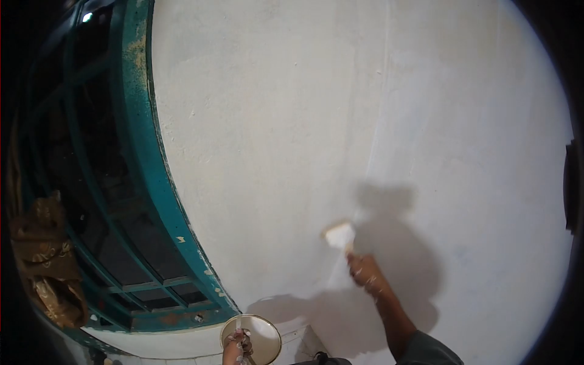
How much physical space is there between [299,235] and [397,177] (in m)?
0.26

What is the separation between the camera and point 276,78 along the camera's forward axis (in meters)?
0.23

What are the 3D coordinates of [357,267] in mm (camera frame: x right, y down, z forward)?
(140, 176, 365)

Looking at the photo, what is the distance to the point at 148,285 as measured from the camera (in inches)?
16.43

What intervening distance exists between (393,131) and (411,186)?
11.6 cm

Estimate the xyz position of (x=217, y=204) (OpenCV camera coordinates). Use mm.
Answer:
(-127, 30, 298)

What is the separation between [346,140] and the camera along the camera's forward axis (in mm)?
353

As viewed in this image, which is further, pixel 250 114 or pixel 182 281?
pixel 182 281

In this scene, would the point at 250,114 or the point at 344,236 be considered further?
the point at 344,236

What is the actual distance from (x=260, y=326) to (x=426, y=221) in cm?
66.1

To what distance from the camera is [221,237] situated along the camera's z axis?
341 mm

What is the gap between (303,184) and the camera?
0.37 m

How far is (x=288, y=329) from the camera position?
1074 millimetres

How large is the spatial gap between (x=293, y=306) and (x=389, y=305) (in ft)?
1.95

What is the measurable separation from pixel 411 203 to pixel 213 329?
826mm

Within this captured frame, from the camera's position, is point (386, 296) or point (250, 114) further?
point (386, 296)

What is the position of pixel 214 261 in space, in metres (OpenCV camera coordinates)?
(-0.175, 0.166, 0.369)

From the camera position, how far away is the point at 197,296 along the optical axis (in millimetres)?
654

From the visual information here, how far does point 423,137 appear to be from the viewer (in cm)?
27.5

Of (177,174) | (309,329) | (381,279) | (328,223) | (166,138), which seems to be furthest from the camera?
(309,329)

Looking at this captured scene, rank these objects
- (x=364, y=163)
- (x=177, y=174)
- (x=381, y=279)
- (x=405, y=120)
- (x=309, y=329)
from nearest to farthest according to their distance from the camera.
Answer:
(x=177, y=174), (x=405, y=120), (x=381, y=279), (x=364, y=163), (x=309, y=329)

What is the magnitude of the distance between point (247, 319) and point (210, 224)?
52.0 cm

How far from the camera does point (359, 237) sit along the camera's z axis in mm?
515
